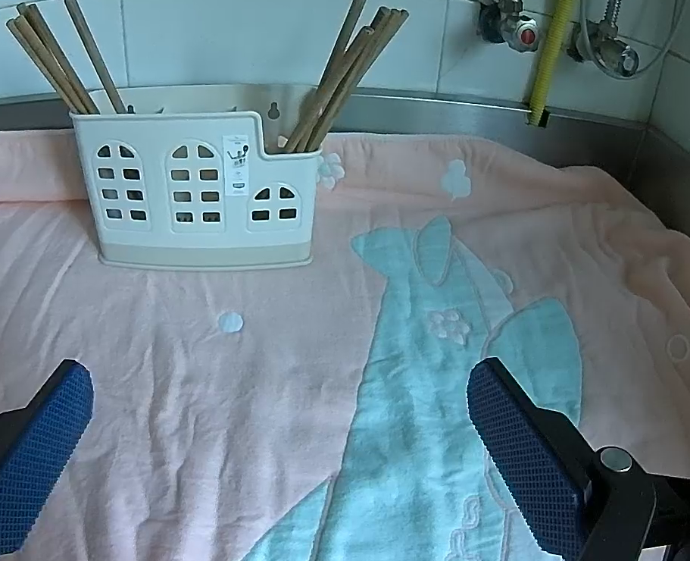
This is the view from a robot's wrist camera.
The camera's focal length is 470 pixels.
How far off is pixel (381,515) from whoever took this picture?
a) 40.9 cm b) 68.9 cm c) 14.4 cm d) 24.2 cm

d) 24.2 cm

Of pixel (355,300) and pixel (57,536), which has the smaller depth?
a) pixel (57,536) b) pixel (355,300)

a) pixel (57,536)

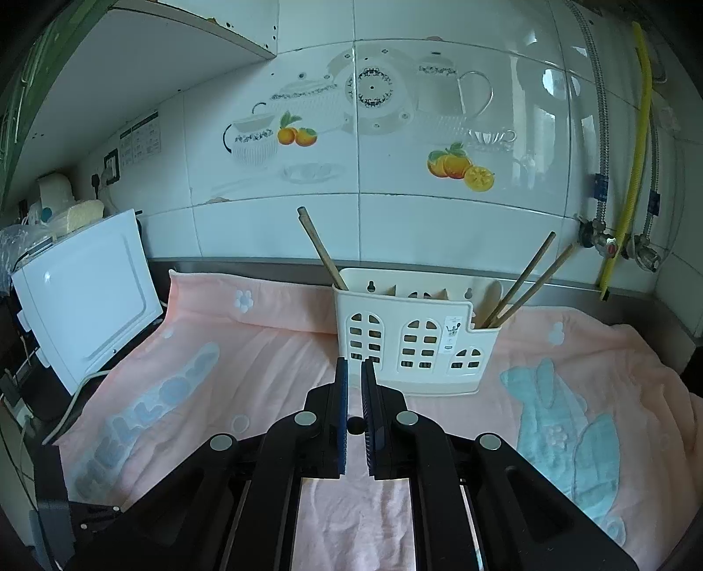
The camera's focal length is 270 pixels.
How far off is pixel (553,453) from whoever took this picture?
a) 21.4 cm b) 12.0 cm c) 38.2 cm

a) 21.4 cm

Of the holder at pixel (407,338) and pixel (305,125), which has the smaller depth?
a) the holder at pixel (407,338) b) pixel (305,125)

a) the holder at pixel (407,338)

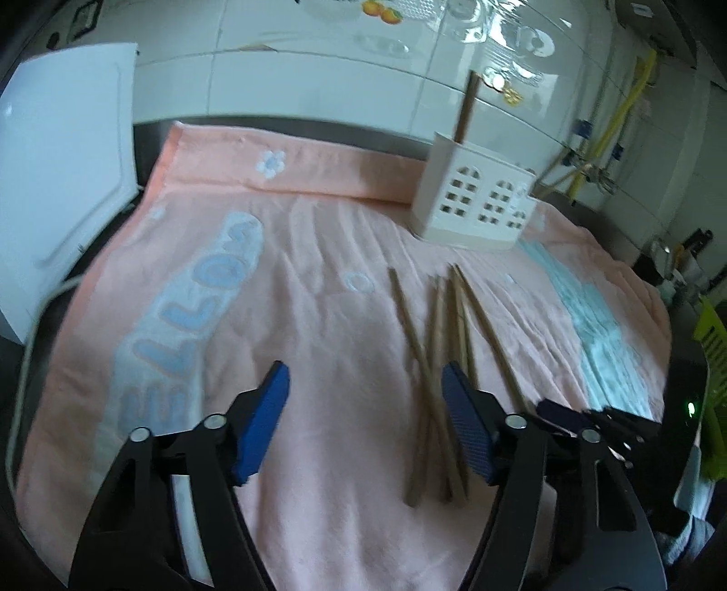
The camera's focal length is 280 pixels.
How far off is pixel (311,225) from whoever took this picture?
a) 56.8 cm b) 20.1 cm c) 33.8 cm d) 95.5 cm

c) 33.8 cm

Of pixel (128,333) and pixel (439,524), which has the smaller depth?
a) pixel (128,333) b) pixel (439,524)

b) pixel (439,524)

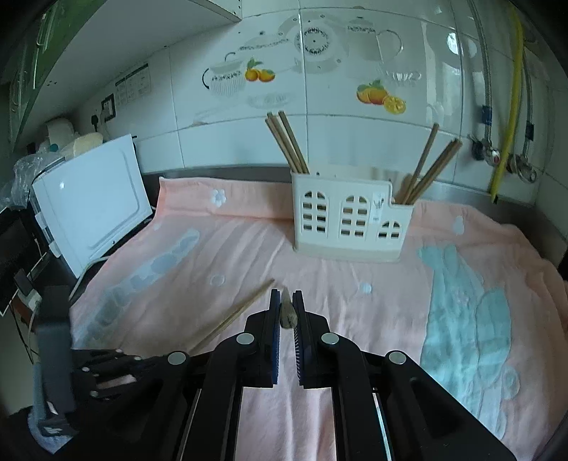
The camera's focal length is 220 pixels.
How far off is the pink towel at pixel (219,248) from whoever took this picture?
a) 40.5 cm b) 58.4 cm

a) 40.5 cm

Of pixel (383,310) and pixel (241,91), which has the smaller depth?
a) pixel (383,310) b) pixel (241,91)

a) pixel (383,310)

